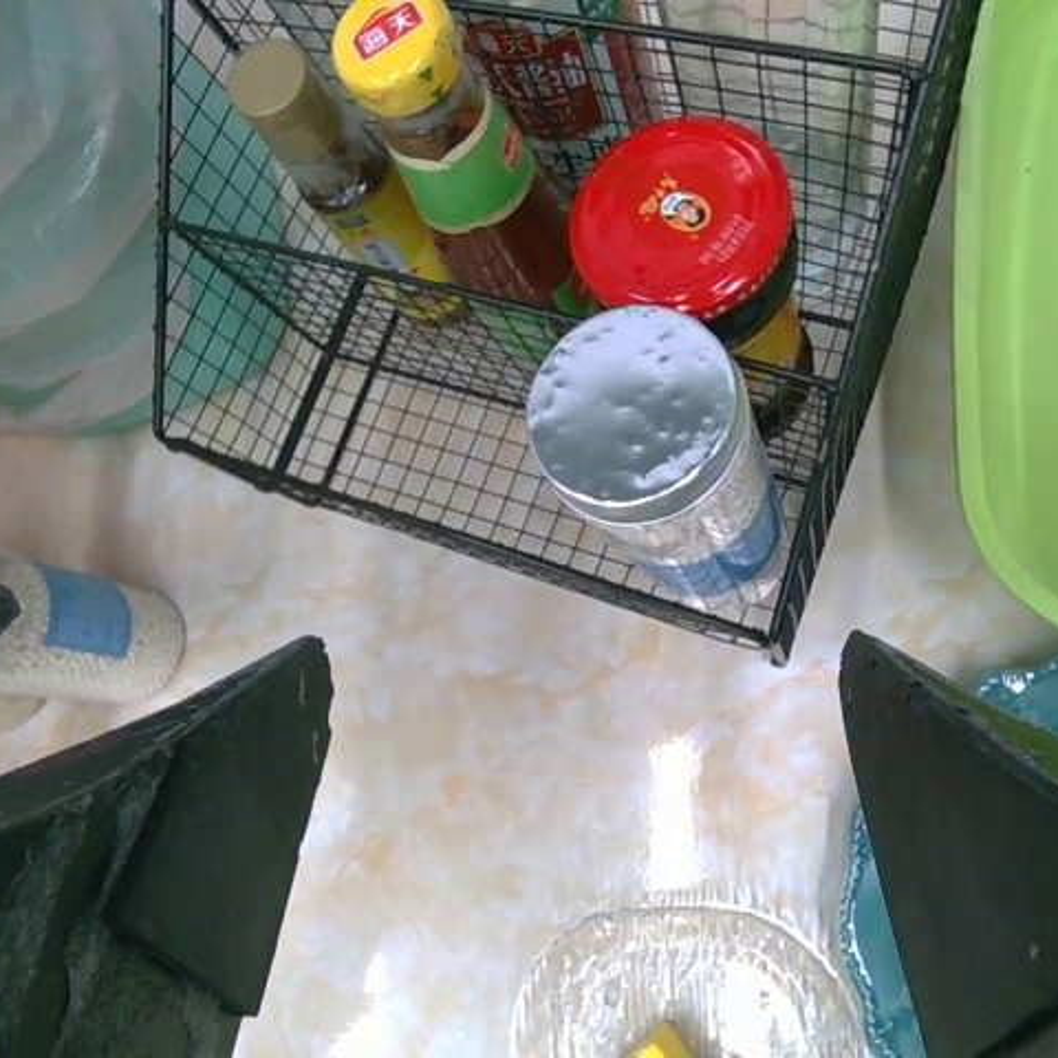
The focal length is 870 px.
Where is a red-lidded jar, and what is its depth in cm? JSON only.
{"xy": [682, 219], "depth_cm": 24.9}
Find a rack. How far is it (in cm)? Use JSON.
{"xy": [294, 380], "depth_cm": 47.4}
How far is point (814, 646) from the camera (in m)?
0.380
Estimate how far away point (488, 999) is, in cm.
37.7
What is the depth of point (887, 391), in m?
0.398
